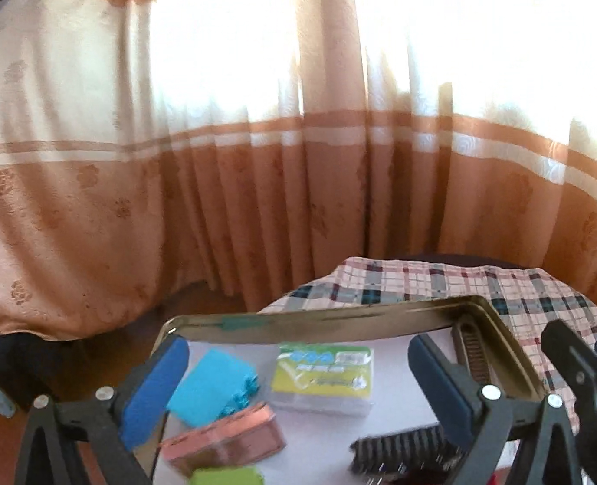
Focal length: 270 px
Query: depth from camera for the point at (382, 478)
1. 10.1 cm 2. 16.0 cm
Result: 1. 10.1 cm
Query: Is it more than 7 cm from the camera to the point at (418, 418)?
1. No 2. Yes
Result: 2. Yes
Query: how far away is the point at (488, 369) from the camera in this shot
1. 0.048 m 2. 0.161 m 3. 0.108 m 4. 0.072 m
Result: 2. 0.161 m
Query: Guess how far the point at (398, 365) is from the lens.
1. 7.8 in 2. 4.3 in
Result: 1. 7.8 in
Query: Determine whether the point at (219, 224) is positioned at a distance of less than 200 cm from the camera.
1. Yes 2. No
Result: 1. Yes
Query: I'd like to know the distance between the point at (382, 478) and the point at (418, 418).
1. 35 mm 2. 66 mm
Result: 2. 66 mm
